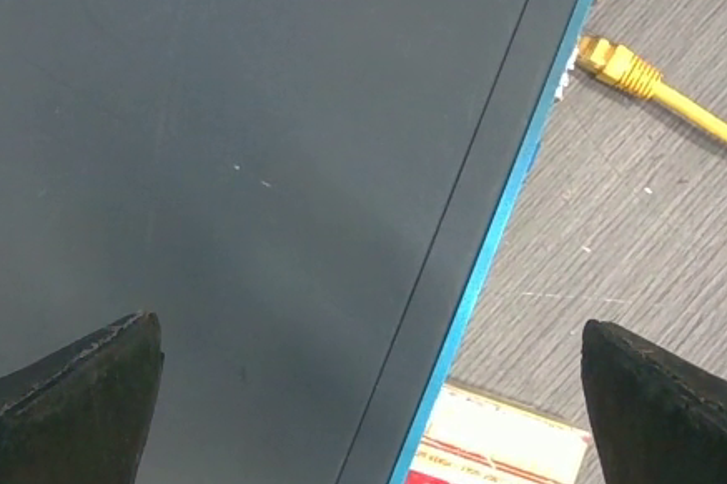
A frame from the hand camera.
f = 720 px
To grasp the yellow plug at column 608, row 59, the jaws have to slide right.
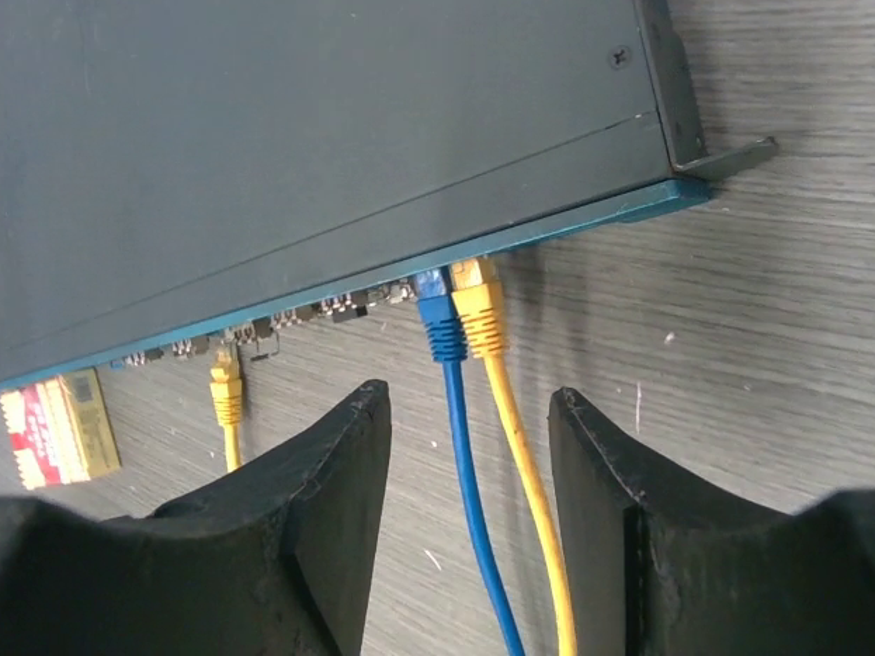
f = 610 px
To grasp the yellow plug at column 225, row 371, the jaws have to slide left.
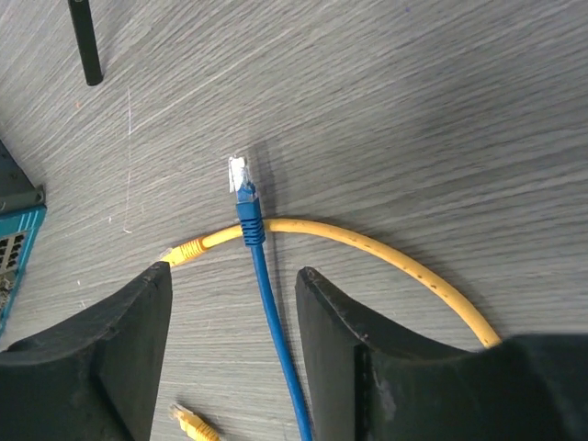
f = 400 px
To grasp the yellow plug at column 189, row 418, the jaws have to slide left.
